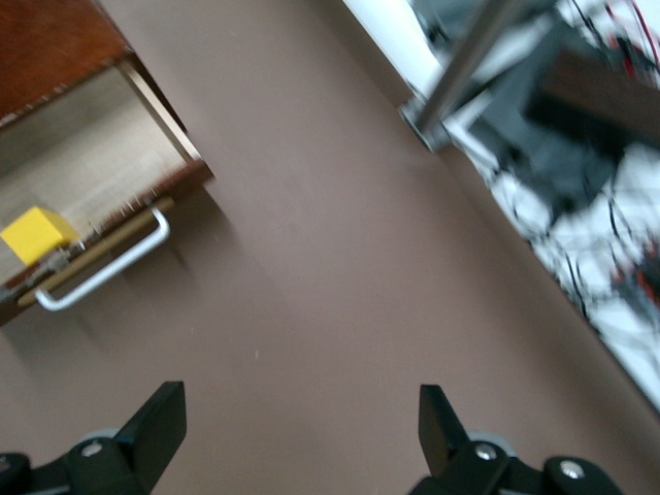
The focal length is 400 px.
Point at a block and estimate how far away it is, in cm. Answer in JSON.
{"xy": [36, 233], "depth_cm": 43.5}
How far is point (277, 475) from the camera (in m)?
0.578
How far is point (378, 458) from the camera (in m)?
0.590
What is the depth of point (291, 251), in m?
0.626
